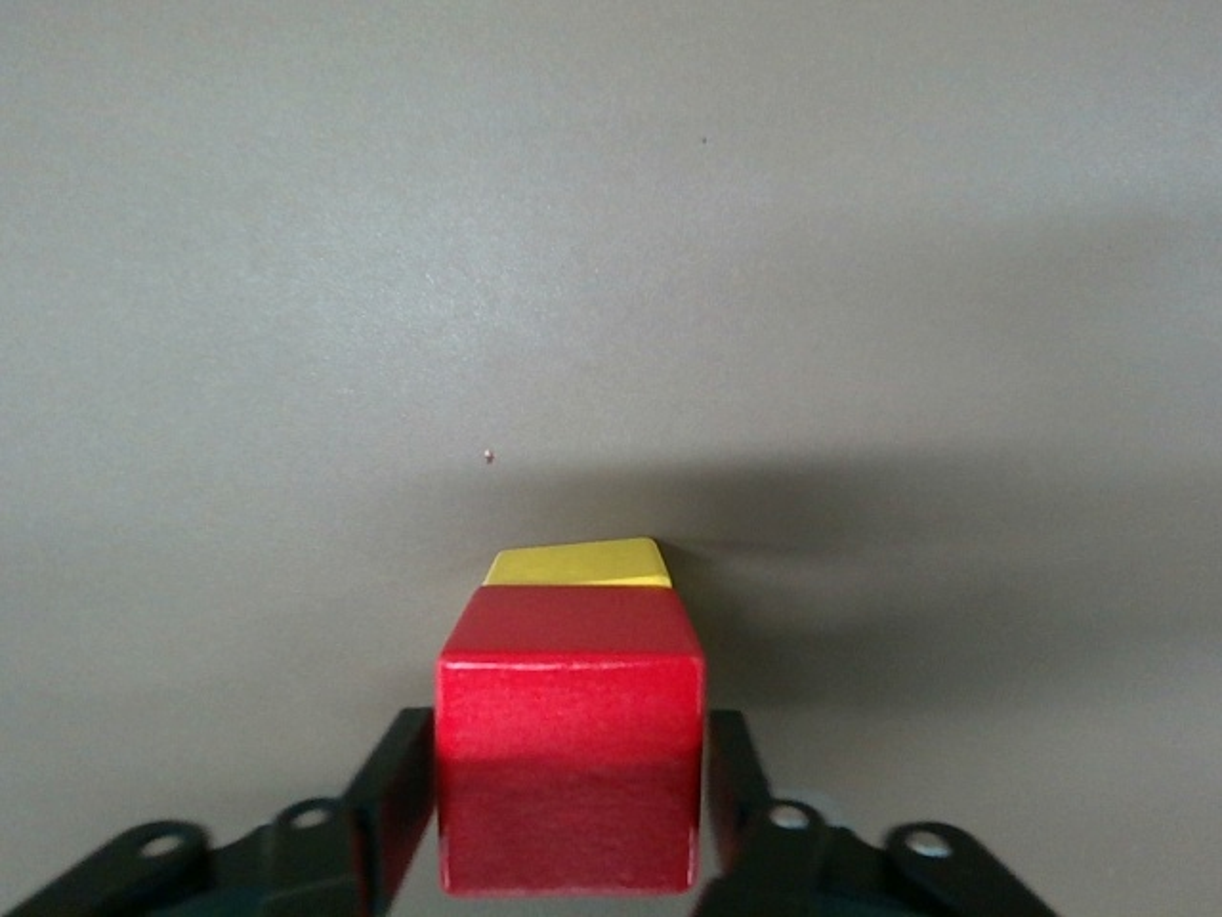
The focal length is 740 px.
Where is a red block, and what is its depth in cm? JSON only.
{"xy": [569, 686], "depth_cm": 13.8}
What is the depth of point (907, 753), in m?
0.248
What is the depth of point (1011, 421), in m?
0.236
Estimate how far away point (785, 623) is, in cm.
24.1
